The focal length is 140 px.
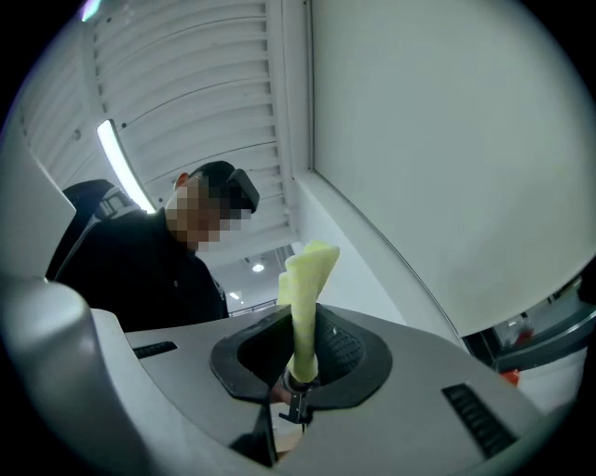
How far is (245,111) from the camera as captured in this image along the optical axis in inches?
45.56

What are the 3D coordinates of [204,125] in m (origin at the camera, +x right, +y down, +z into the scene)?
(-1.060, -1.206, 1.089)

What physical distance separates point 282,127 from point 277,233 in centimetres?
164.1

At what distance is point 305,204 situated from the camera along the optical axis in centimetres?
146.8

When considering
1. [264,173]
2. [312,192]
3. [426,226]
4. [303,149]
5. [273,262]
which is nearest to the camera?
[426,226]

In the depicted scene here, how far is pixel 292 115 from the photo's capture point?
1.112 metres

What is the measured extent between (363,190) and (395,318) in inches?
30.35

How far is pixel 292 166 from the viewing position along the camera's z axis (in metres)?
1.534

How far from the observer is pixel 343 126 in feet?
2.690

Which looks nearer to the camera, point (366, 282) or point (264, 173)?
point (366, 282)

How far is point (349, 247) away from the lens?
841 mm

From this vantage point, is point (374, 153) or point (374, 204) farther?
point (374, 204)

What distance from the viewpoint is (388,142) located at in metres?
0.553

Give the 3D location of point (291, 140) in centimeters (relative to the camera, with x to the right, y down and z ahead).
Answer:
(-12.8, -100.9, 130.6)

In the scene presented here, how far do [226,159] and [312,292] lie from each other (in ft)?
6.255

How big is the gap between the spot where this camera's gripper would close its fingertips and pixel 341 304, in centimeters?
139.6

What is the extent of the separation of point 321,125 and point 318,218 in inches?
33.71

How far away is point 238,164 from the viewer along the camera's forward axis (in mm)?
1544

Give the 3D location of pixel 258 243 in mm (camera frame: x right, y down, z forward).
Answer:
(-774, 104, 2373)

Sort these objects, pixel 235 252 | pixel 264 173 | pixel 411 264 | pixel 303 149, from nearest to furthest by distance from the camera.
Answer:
pixel 411 264 → pixel 303 149 → pixel 264 173 → pixel 235 252

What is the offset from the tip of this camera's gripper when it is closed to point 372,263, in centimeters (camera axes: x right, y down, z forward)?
(38.0, 8.9, 59.9)

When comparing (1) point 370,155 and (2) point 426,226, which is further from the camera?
(1) point 370,155

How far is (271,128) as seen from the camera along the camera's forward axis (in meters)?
1.382

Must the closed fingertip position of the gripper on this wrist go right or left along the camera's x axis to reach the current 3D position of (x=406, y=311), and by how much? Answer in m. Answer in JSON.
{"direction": "right", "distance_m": 0.481}

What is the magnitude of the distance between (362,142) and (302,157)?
2.913 ft

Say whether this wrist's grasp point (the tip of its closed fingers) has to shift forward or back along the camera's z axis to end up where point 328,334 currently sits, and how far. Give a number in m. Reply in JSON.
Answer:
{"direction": "back", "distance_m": 0.025}

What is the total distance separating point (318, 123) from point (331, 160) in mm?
392
